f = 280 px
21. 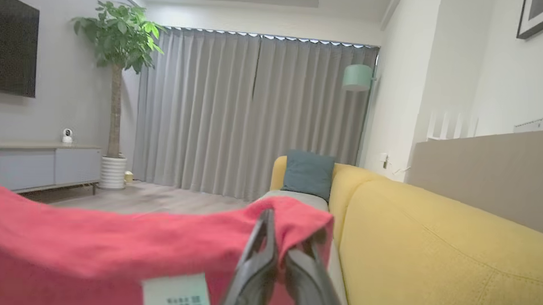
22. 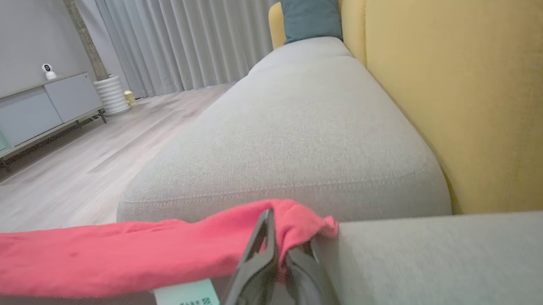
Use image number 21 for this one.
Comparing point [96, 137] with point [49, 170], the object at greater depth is point [96, 137].
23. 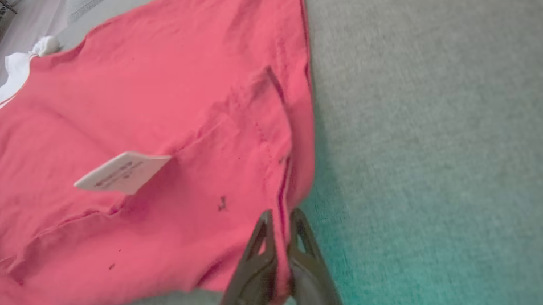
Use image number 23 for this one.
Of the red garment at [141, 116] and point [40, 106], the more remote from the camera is point [40, 106].
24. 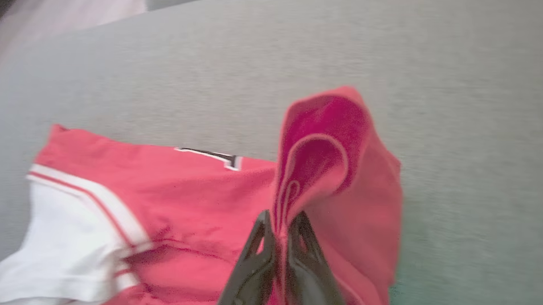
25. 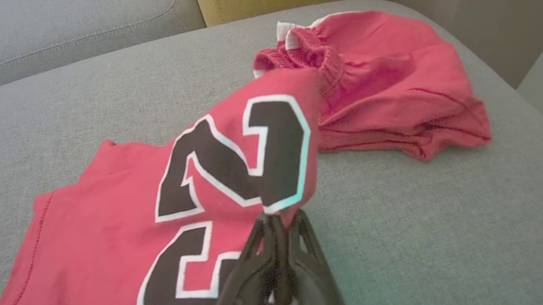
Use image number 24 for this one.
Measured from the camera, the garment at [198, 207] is 0.21 m away.
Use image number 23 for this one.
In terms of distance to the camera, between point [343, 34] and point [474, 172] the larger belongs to point [343, 34].
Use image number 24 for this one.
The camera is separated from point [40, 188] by 0.25 m.
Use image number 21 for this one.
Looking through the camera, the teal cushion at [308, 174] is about 2.62 m away.
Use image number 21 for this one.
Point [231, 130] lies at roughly 3.77 m from the camera.
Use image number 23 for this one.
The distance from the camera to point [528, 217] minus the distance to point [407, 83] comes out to -0.04 m.
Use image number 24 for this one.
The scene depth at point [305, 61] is 0.27 m.
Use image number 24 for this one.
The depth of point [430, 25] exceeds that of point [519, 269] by 0.11 m.
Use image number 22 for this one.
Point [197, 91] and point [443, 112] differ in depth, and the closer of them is point [443, 112].
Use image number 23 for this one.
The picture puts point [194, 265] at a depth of 0.13 m.
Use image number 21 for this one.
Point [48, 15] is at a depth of 2.57 m.
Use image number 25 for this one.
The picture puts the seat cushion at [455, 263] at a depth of 0.17 m.
